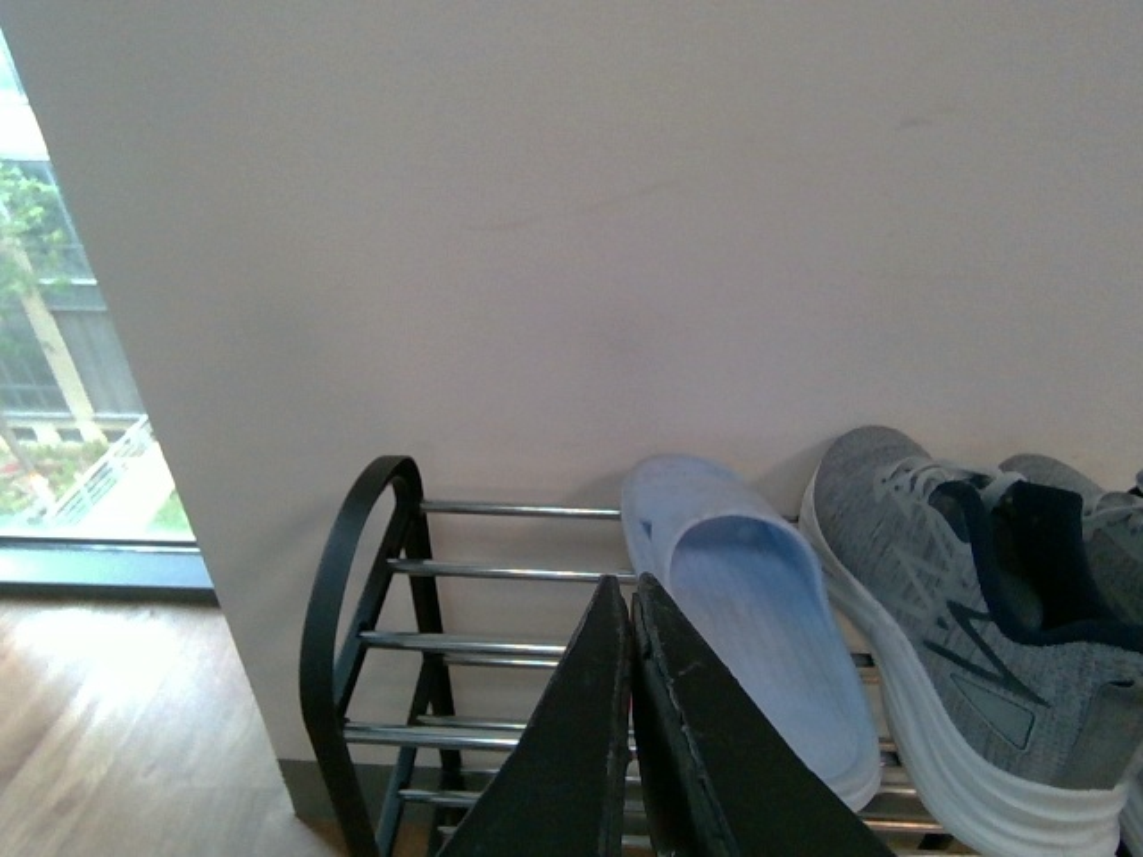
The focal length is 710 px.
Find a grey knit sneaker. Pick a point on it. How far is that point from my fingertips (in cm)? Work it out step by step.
Where the fingertips would meet: pixel (627, 596), depth ~ 10.0 cm
Grey knit sneaker: pixel (954, 563), depth ~ 29.2 cm
Ahead = object depth - fingertip depth = 29.2 - 10.0 = 19.2 cm
Right of the fingertips ~ 15.0 cm
Down from the fingertips ~ 3.0 cm
Distance = sqrt(ahead**2 + right**2 + down**2) = sqrt(19.2**2 + 15.0**2 + 3.0**2) = 24.5 cm
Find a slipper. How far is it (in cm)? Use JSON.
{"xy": [733, 563], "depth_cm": 39.3}
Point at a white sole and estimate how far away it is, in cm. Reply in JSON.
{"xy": [1002, 813], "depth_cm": 25.8}
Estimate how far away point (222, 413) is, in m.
0.474
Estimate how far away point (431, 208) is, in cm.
39.6
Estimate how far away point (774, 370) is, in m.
0.445
